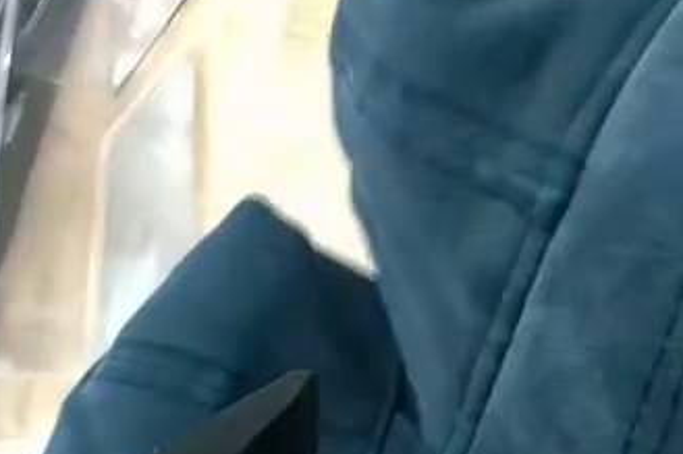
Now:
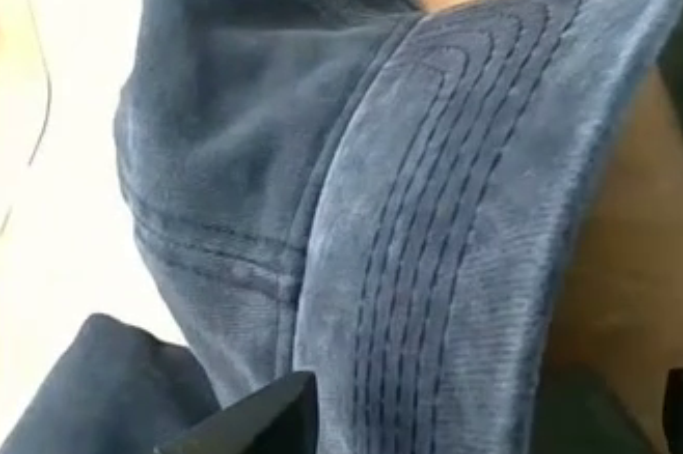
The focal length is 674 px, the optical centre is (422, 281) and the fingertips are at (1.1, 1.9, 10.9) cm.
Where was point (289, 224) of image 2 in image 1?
[566, 126]
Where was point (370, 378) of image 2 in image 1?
out of view
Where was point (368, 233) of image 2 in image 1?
out of view
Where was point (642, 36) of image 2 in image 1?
out of view
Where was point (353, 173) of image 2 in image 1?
out of view
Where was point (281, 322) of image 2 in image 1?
[525, 247]
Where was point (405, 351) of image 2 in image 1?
out of view
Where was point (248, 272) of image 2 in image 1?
[497, 175]
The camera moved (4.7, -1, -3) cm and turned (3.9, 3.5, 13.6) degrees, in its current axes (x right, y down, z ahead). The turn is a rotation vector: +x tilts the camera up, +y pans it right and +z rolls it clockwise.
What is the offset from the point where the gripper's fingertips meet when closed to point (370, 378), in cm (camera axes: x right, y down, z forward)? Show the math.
Same point in image 1: out of view, so can't triangulate
Depth by eye: about 12.1 cm
Right of the camera = (x - centre x) * depth / focal length = (370 - 422) * 12.1 / 674 = -0.9 cm
Down from the camera = (y - centre y) * depth / focal length = (378 - 281) * 12.1 / 674 = 1.7 cm
From the fingertips = (right, down, depth) - fingertips = (-0.9, 1.7, 12.1) - (1.1, 1.9, 10.9) = (-2.0, -0.2, 1.2) cm
Between the fingers? maybe
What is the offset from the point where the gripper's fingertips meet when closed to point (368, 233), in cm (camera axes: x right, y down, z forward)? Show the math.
Same point in image 1: out of view, so can't triangulate
Depth by eye: about 12.6 cm
Right of the camera = (x - centre x) * depth / focal length = (368 - 422) * 12.6 / 674 = -1.0 cm
Down from the camera = (y - centre y) * depth / focal length = (233 - 281) * 12.6 / 674 = -0.9 cm
From the fingertips = (right, down, depth) - fingertips = (-1.0, -0.9, 12.6) - (1.1, 1.9, 10.9) = (-2.1, -2.8, 1.7) cm
Between the fingers? no
